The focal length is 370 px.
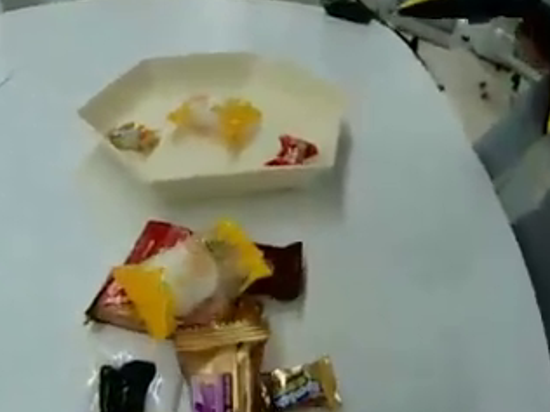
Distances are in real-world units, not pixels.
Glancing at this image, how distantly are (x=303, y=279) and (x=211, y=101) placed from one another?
159 millimetres

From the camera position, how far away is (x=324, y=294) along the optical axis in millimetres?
205

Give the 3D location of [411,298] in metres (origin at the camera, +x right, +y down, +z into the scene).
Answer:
(0.086, 0.054, 0.212)

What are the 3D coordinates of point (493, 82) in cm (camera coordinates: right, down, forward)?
(220.6, -130.0, 307.5)

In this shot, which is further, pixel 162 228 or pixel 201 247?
pixel 162 228

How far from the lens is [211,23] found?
54.3 centimetres

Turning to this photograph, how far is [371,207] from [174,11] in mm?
547

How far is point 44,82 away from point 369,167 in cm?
37.6

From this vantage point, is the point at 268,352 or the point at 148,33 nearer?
the point at 268,352

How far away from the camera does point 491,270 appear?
0.241 m

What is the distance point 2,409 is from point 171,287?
11.2cm

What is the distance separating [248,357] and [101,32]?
56.6 centimetres

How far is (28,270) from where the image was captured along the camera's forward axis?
185mm

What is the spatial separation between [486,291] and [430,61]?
3.355 metres

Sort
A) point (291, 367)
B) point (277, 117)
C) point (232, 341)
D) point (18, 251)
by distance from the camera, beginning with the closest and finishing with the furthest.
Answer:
point (232, 341), point (291, 367), point (18, 251), point (277, 117)

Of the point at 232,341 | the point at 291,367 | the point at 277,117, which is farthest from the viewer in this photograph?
the point at 277,117

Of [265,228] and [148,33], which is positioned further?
[148,33]

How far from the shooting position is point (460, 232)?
26.4 centimetres

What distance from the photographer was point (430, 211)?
0.275 meters

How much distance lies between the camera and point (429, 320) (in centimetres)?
20.2

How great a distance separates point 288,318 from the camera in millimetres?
191

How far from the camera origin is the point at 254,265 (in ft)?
0.567

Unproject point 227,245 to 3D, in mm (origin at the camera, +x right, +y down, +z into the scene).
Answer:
(-23, 19, 178)
